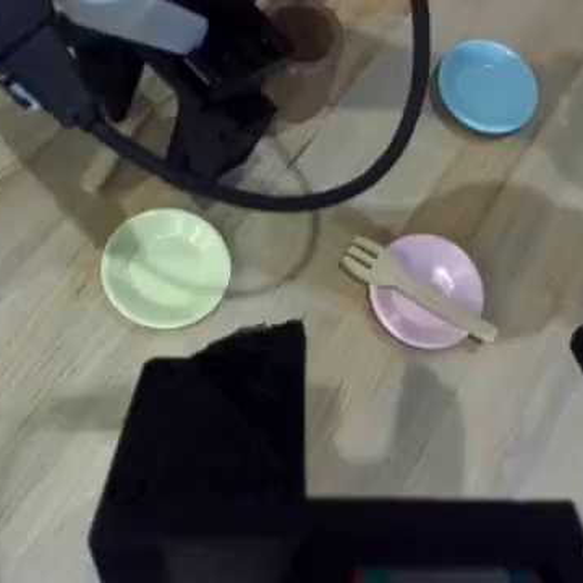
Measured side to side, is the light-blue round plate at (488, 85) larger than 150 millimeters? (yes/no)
No.

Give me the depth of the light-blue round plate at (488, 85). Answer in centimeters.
45.2 centimeters.

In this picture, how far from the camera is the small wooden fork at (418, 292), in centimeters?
38.7 centimeters.

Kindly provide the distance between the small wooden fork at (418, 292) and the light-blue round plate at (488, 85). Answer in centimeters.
18.4 centimeters.

